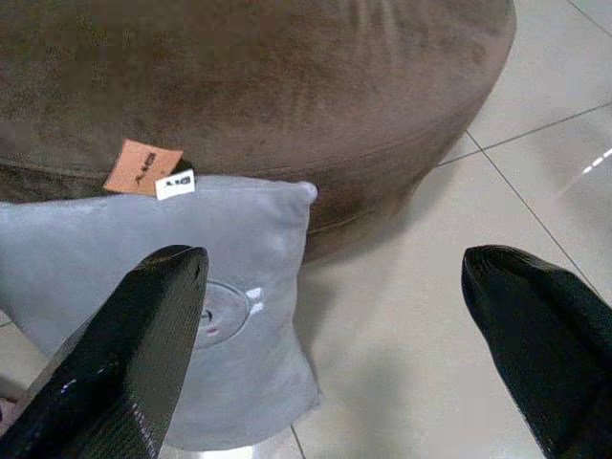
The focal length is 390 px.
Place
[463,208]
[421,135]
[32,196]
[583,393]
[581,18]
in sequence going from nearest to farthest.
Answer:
[583,393] → [32,196] → [421,135] → [463,208] → [581,18]

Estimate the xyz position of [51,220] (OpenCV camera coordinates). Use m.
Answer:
(-0.164, -0.004, 0.252)

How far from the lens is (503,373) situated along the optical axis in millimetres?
87

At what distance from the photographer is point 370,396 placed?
552 mm

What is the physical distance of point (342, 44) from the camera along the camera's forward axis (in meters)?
0.33

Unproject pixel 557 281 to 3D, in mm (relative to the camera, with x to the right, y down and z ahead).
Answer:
(48, 10, 73)

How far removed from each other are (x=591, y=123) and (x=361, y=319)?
695 millimetres

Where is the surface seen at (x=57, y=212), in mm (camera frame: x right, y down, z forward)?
(-161, -10, 255)

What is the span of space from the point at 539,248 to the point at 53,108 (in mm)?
737

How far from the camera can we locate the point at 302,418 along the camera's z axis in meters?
0.53

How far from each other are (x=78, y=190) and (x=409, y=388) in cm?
49.5

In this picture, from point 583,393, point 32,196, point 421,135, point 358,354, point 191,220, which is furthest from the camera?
point 358,354

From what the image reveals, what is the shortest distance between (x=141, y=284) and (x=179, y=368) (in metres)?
0.02

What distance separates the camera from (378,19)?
0.35 meters

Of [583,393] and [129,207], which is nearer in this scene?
[583,393]

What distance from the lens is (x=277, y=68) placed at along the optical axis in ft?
1.01

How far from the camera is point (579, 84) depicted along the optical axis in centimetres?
88.9

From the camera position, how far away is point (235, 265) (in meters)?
0.26

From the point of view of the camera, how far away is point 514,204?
730 mm

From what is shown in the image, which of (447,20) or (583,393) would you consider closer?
(583,393)

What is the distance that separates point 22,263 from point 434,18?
0.40 meters

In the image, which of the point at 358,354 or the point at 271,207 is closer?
the point at 271,207

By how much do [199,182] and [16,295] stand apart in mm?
144
